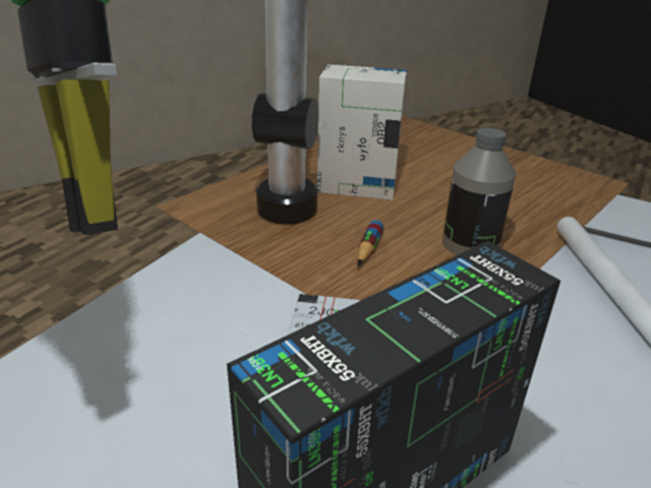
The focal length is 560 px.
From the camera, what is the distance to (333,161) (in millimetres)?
756

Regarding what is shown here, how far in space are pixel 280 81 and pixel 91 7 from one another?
0.343 meters

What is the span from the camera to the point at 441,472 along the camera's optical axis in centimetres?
36.1

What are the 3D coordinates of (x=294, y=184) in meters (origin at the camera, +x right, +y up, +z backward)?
(-0.038, 0.074, -0.696)

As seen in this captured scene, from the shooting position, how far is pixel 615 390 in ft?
1.586

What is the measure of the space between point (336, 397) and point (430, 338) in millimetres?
65

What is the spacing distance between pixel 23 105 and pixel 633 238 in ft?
8.642

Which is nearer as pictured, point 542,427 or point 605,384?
point 542,427

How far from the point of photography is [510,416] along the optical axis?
1.293 ft

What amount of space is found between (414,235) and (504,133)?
16.2cm

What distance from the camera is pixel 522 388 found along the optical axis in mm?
385

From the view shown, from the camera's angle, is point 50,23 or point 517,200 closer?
point 50,23

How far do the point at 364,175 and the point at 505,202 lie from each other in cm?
20.6

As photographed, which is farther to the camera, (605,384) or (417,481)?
(605,384)

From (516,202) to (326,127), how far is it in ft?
0.923

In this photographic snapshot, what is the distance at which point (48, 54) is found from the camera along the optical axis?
0.966 ft

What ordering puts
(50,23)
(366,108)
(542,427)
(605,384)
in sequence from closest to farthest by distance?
(50,23), (542,427), (605,384), (366,108)

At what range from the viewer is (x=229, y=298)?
579mm

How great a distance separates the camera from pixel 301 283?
604 millimetres

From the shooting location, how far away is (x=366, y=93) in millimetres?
700

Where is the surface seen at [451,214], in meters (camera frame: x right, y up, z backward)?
(0.144, 0.034, -0.646)

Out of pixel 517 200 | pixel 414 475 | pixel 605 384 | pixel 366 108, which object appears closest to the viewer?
pixel 414 475

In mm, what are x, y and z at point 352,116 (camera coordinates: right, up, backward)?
(34, 163, -719)
